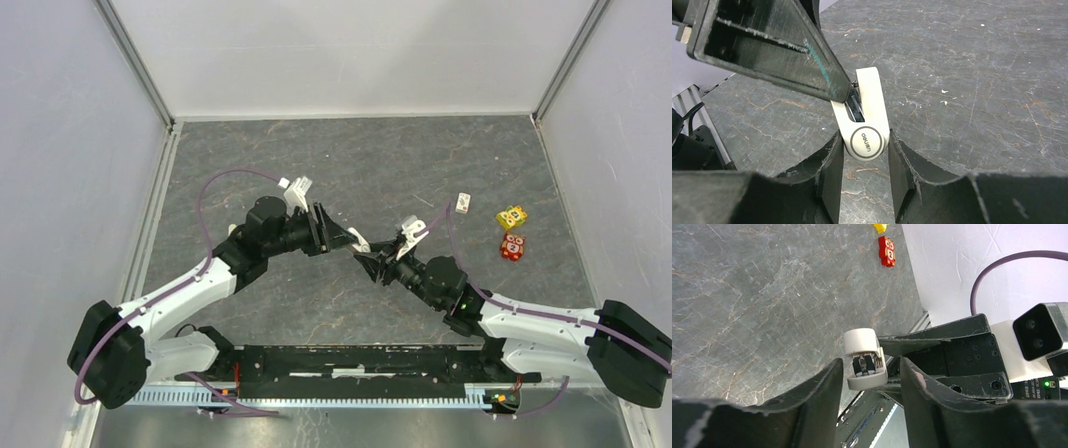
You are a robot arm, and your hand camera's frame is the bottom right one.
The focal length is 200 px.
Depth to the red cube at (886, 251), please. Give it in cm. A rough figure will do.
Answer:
approximately 51 cm
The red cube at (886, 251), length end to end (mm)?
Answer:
approximately 73 mm
